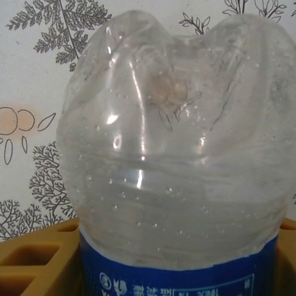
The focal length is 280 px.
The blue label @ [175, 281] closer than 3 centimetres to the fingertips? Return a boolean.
False

